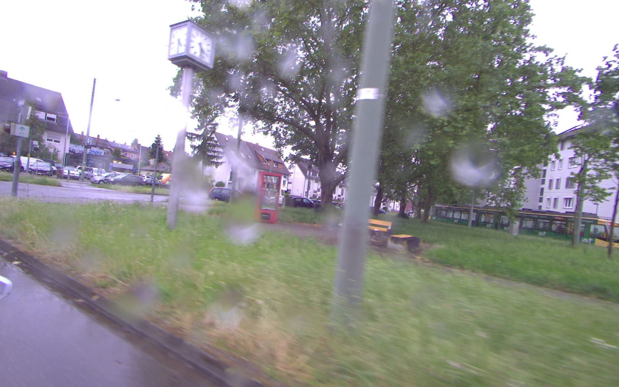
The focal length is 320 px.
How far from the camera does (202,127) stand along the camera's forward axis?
5336 cm

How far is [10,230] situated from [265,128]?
18.1 metres

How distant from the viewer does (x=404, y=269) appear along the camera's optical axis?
5755 mm

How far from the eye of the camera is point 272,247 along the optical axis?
21.7ft

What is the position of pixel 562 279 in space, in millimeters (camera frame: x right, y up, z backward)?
(6329, -1868, -8018)

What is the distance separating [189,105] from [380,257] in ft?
18.2

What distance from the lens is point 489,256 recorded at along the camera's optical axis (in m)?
11.0

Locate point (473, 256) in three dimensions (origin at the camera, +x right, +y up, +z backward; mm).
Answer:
(5039, -1617, -9871)

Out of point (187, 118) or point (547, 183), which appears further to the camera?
point (547, 183)

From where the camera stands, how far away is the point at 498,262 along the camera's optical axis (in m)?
9.09

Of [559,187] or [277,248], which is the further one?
[559,187]

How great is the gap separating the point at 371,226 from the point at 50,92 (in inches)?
2844

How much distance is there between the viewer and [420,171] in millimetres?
27520

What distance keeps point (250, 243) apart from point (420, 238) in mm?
9960

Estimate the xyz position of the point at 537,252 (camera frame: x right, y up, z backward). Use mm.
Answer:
(10119, -2151, -14173)

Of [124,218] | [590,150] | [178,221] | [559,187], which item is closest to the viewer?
[124,218]

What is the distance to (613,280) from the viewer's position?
28.3 feet

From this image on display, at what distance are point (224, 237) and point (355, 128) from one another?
15.6 feet

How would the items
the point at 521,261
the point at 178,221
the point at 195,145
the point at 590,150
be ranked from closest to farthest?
the point at 178,221, the point at 521,261, the point at 590,150, the point at 195,145

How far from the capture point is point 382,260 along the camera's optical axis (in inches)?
244

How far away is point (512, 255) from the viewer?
1150 cm

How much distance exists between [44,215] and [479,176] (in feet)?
56.9

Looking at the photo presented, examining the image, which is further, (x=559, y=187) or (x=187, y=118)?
(x=559, y=187)
